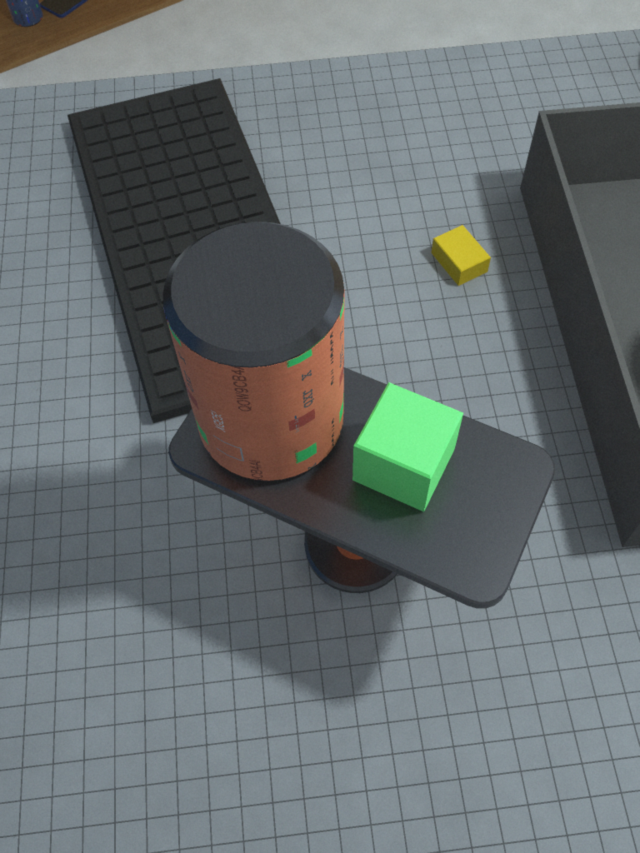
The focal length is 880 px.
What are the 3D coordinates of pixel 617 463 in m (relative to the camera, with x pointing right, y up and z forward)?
(0.180, -0.022, 0.532)

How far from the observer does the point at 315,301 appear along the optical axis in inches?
13.77

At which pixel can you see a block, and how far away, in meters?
(460, 255), 0.631 meters

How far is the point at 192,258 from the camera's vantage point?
36.2 cm

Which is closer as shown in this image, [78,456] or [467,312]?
[78,456]

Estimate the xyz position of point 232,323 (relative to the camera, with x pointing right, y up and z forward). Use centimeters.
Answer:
(-3.4, 4.0, 34.5)

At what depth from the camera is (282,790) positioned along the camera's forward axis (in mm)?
474

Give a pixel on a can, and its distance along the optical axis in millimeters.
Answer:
(260, 346), 340 millimeters

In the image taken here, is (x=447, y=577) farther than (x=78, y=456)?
No

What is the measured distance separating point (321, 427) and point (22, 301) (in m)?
0.33

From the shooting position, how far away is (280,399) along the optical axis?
365 millimetres

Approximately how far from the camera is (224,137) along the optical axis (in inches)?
27.35

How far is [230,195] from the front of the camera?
664mm

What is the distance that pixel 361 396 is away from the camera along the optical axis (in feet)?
1.50

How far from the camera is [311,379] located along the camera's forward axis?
0.36 metres

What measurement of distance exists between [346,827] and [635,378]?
341mm

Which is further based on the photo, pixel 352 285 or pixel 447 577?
pixel 352 285

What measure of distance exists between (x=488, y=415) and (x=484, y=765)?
222 mm

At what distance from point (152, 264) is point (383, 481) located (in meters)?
0.30
